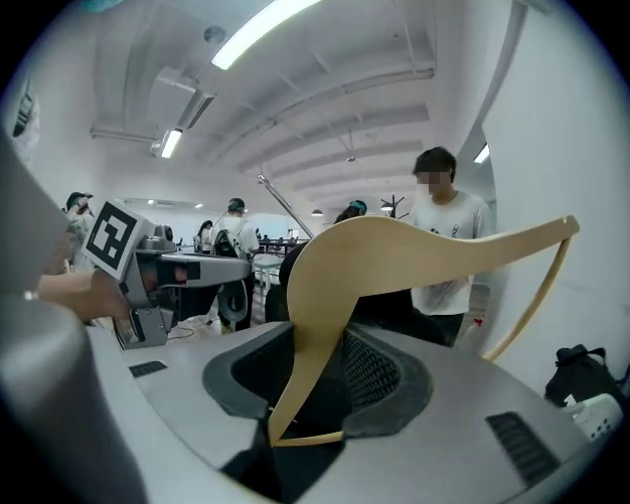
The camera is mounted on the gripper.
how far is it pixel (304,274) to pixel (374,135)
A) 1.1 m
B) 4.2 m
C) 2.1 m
B
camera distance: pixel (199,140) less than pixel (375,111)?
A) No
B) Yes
A
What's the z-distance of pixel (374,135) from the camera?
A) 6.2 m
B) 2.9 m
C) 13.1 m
B
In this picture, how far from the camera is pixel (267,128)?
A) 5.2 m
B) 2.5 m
B
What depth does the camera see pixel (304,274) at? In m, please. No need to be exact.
0.1 m.
